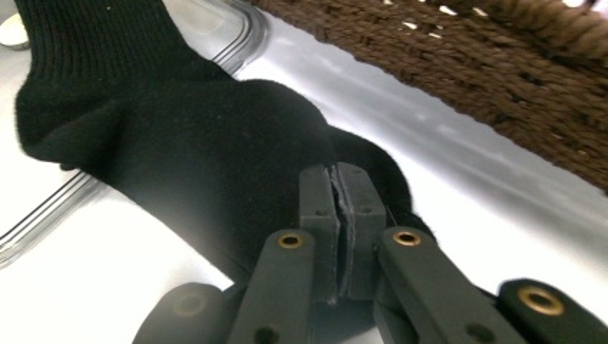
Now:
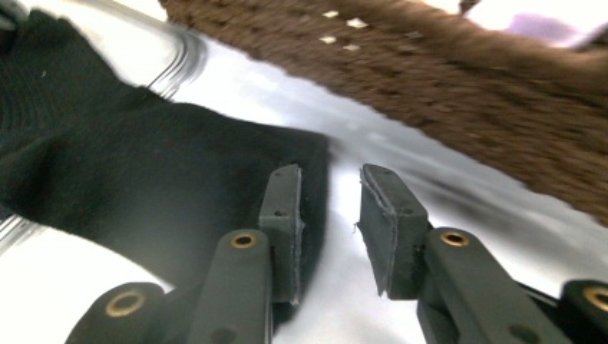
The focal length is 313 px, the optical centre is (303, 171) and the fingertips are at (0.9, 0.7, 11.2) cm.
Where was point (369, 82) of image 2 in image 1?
[448, 73]
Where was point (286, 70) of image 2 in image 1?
[354, 55]
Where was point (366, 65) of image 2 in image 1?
[450, 54]
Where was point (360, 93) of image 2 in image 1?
[436, 84]
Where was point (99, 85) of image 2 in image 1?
[170, 50]
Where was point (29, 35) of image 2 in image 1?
out of view
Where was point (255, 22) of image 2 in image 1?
[333, 1]
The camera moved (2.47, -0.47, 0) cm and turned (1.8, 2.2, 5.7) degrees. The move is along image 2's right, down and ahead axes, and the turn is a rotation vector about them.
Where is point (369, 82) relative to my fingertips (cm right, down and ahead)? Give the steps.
Same point in image 1: (448, 73)
Lens distortion: small
Corrected for the turn = (448, 73) rotated by (-1.8, -2.2, -5.7) degrees = (423, 72)
Parallax in x = 423 - 369 = 54 px
Pixels from centre = 423 - 303 = 120 px
Depth = (focal length * move right - pixels from centre * move ahead) / parallax = (313 * 2.47 - 120 * 0) / 54 = (773.11 - 0) / 54 = 773.11 / 54 = 14.3 cm
Right of the camera = (x - centre x) * depth / focal length = (369 - 303) * 14.3 / 313 = 3.0 cm
Down from the camera = (y - centre y) * depth / focal length = (82 - 171) * 14.3 / 313 = -4.1 cm
Offset = (right, down, depth) - fingertips = (3.0, -4.1, 14.3) - (0.9, 0.7, 11.2) = (2.1, -4.8, 3.1) cm
If I closed now, would that point be between the fingertips? no
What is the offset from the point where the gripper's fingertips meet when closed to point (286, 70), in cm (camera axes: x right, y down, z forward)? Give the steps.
Same point in image 1: (354, 55)
Lens distortion: small
Corrected for the turn = (354, 55) rotated by (-1.8, -2.2, -5.7) degrees = (330, 63)
Parallax in x = 330 - 286 = 44 px
Pixels from centre = 330 - 303 = 27 px
Depth = (focal length * move right - pixels from centre * move ahead) / parallax = (313 * 2.47 - 27 * 0) / 44 = (773.11 - 0) / 44 = 773.11 / 44 = 17.6 cm
Right of the camera = (x - centre x) * depth / focal length = (286 - 303) * 17.6 / 313 = -1.0 cm
Down from the camera = (y - centre y) * depth / focal length = (70 - 171) * 17.6 / 313 = -5.7 cm
Offset = (right, down, depth) - fingertips = (-1.0, -5.7, 17.6) - (0.9, 0.7, 11.2) = (-1.9, -6.4, 6.4) cm
If I closed now, would that point be between the fingertips? no
